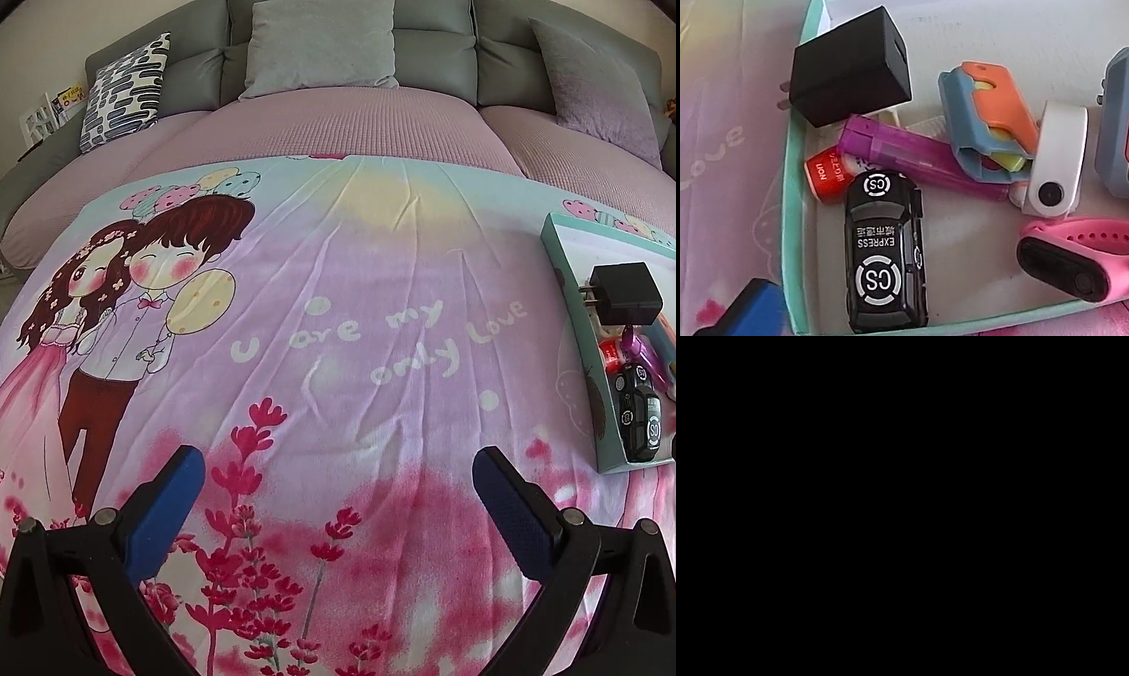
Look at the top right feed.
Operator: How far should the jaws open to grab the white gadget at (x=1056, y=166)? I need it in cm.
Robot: 1.9 centimeters
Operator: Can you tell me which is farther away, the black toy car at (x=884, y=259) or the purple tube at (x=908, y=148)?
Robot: the purple tube
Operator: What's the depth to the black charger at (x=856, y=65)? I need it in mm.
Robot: 173 millimeters
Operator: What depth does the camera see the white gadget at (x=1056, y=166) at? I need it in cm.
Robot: 16.1 centimeters
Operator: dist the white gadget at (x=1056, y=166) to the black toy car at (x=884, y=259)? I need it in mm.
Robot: 75 millimeters
